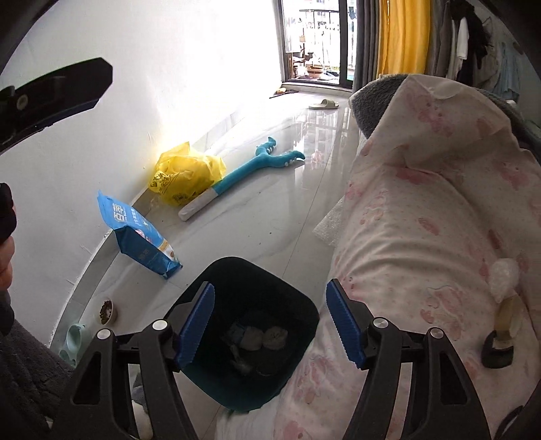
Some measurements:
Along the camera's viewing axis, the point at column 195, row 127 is 99.7 cm out.
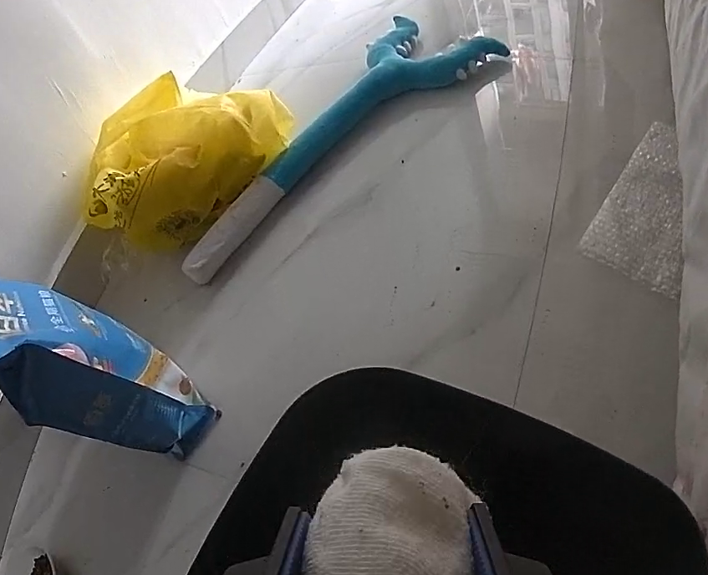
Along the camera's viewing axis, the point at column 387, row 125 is 80.3 cm out.
